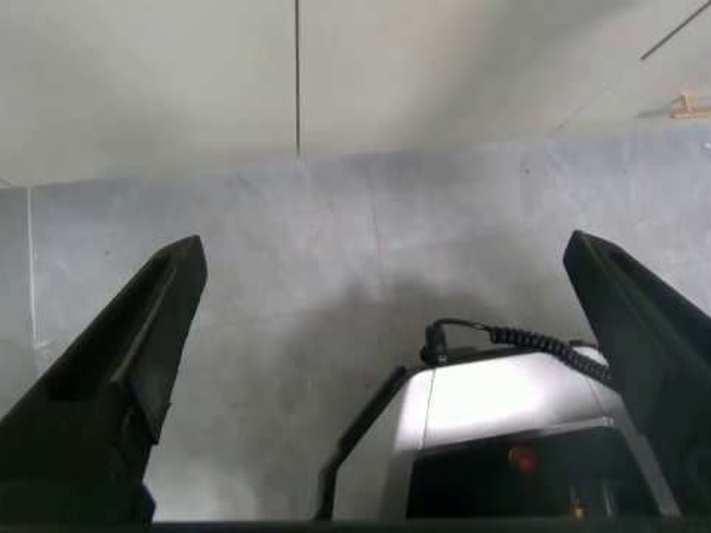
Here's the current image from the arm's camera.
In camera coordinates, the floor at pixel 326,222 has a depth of 800 mm.
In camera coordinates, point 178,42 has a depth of 400 mm.
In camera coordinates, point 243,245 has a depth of 776 mm.
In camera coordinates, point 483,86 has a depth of 575 mm.
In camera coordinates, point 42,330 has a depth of 713 mm.
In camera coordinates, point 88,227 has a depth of 741 mm.
